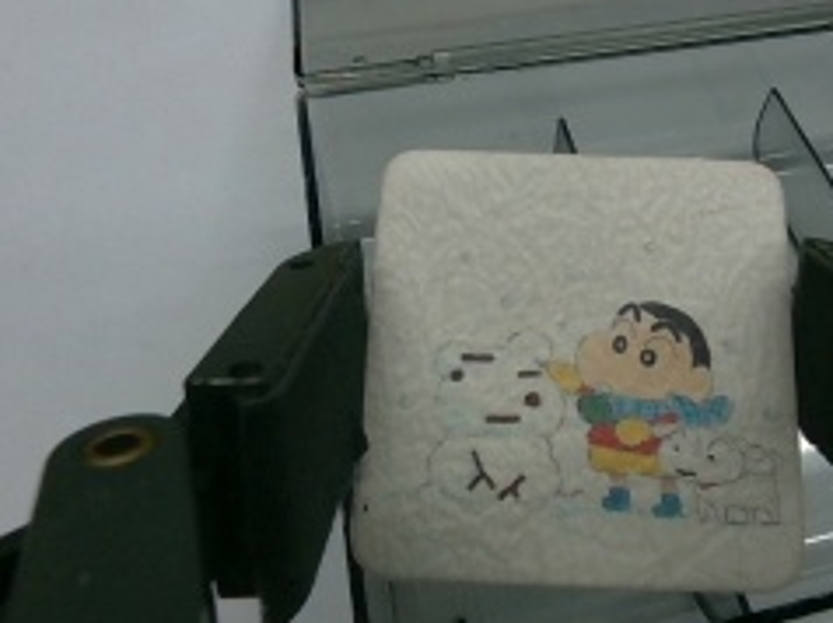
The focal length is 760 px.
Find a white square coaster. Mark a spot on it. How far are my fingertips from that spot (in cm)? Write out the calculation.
Where the fingertips would meet: at (582, 292), depth ≈ 11.4 cm
White square coaster: at (582, 460), depth ≈ 8.7 cm
Forward = object depth - fingertip depth = 8.7 - 11.4 = -2.7 cm
Right of the fingertips ≈ -0.2 cm
Down from the fingertips ≈ 1.7 cm
Straight-line distance = sqrt(forward^2 + right^2 + down^2) = sqrt((-2.7)^2 + (-0.2)^2 + 1.7^2) = 3.2 cm
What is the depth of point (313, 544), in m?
0.072
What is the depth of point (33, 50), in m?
0.235
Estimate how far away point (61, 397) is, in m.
0.171
